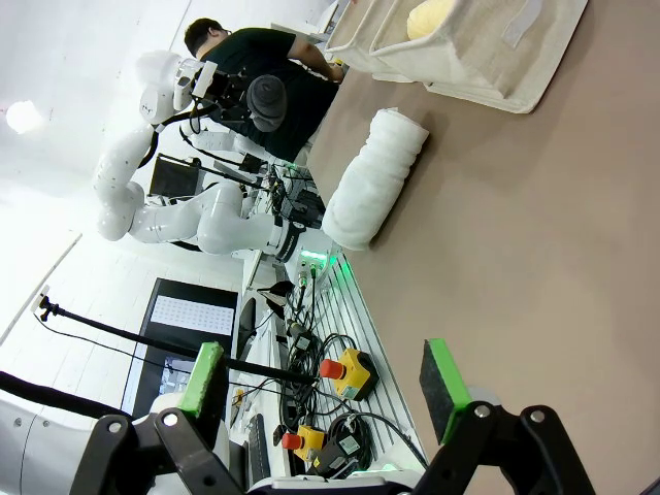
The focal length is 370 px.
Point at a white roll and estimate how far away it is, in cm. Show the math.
Pixel: (361, 203)
Opposite edges: (338, 244), (407, 118)
Span in the image = √((407 - 338)² + (244 - 118)²) = 144 px
Physical span ≈ 20.8 cm
Distance = focal length × physical span / span in the image = 370 × 20.8 / 144 = 53.4 cm
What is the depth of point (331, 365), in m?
0.700
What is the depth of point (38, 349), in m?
2.375
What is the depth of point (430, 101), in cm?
54.0
